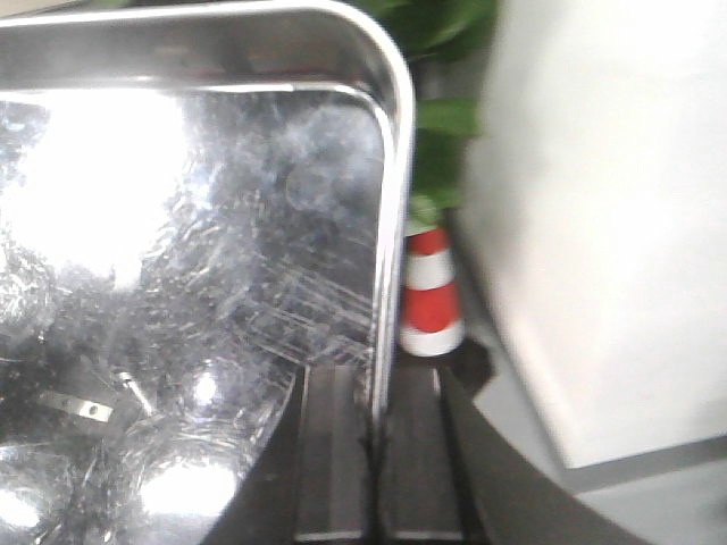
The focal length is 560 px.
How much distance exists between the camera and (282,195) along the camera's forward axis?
155 mm

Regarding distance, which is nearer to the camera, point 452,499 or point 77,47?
point 452,499

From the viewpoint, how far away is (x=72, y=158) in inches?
6.60

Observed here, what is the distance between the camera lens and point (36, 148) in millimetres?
170

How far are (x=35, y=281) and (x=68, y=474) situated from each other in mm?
57

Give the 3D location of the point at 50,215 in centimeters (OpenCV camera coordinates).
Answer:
(-9.4, -1.2, 16.8)

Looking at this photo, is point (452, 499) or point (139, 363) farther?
point (139, 363)

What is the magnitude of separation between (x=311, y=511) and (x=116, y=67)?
13.6 cm

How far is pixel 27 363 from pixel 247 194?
87 mm

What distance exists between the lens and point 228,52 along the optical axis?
0.494ft

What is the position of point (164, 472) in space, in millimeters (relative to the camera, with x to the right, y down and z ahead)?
(-55, 60, 154)

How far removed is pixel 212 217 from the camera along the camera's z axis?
15.8cm

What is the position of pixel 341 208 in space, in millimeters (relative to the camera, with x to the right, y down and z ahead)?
(-6, -13, 152)

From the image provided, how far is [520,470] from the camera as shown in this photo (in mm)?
81

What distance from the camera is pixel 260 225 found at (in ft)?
0.51

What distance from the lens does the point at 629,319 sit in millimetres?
812

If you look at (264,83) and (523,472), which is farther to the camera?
(264,83)

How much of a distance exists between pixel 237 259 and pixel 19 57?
86 mm

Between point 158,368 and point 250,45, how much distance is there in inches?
3.62

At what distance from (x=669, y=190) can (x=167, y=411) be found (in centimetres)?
72.4

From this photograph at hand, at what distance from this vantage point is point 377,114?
0.15 meters
